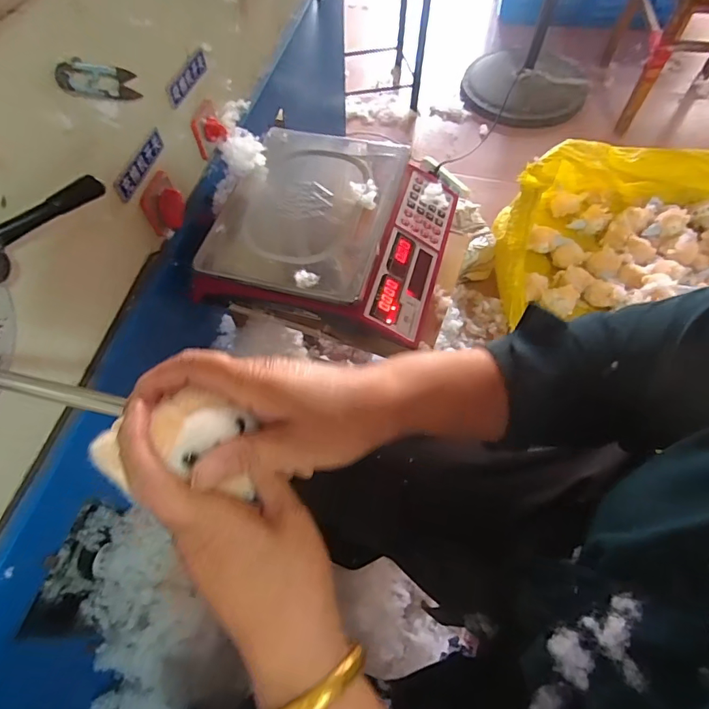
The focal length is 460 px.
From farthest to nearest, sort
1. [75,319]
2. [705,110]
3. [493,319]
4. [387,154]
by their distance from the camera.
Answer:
[705,110] → [493,319] → [387,154] → [75,319]

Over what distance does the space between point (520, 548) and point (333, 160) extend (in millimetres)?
559

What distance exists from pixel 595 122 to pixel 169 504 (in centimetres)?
206.5

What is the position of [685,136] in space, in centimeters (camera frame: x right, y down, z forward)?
(128.2, -84.3, 184.1)

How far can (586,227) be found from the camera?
4.301 ft

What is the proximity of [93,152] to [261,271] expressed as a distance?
0.21 meters

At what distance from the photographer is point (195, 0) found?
0.61m

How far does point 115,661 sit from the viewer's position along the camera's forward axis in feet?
1.81

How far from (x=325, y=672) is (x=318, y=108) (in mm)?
1692

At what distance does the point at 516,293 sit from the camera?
1.02 m

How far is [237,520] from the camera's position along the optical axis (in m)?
0.23

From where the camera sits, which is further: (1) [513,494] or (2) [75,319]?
(2) [75,319]

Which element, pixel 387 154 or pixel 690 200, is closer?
pixel 387 154

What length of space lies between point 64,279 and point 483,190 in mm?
1270

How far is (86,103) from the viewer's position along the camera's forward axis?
432 mm

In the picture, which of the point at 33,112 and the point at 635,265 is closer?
the point at 33,112

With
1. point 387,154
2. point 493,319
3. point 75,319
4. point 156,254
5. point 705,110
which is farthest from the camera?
point 705,110

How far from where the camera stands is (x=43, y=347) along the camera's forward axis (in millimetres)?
441

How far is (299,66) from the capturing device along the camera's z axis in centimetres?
146.4

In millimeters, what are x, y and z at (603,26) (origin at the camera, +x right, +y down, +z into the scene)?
(988, -1305, 1893)

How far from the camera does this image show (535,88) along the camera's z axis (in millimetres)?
1609

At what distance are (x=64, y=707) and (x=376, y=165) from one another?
0.83 m

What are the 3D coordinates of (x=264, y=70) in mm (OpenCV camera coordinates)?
(-149, -468, 770)
